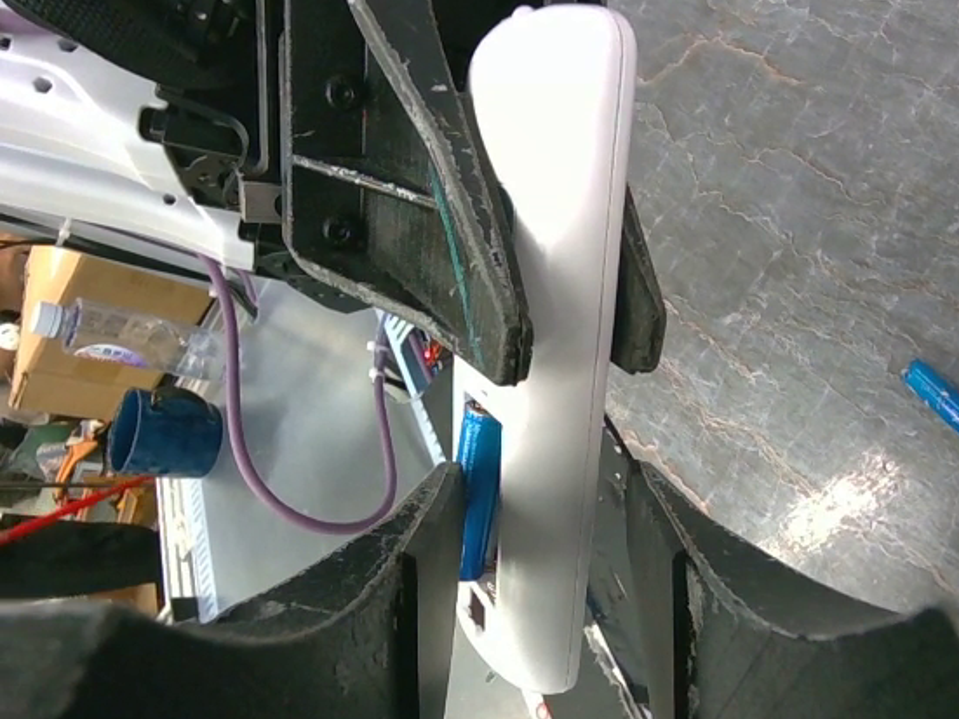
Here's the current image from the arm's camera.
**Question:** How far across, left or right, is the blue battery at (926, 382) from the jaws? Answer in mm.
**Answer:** right: 144

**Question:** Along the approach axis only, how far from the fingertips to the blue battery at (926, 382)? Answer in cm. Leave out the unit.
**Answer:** 8.2

